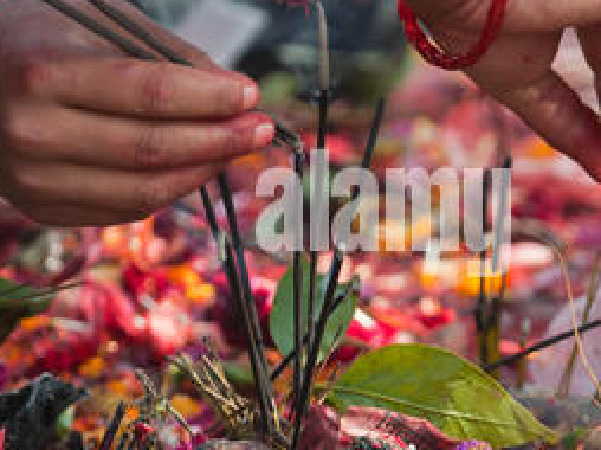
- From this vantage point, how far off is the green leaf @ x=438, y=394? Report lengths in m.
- 0.628 m
